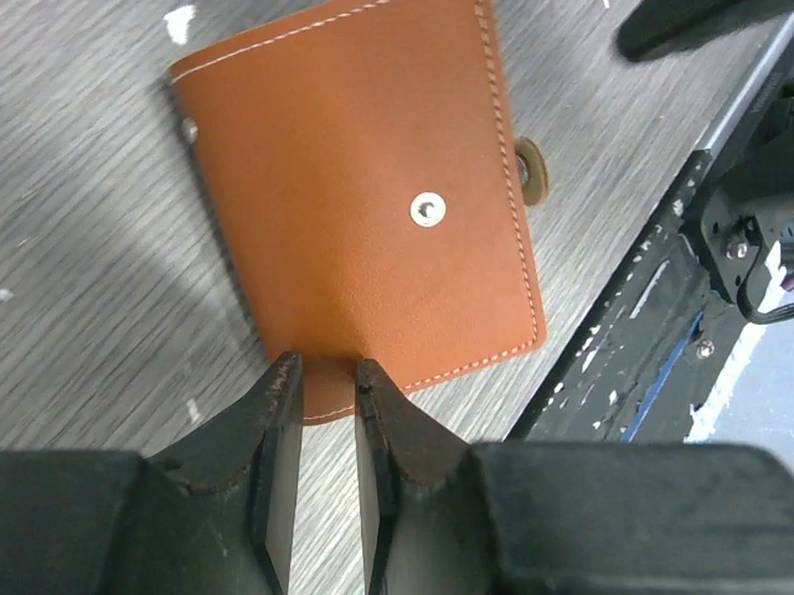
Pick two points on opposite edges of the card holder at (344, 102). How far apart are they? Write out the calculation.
Actual span ≈ 7.6 cm
Opposite edges: (227, 246), (513, 148)
Span in pixels = √((513 − 227)² + (246 − 148)²) = 302 px
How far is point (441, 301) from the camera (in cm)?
14.3
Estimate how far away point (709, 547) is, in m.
0.030
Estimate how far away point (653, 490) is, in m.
0.033
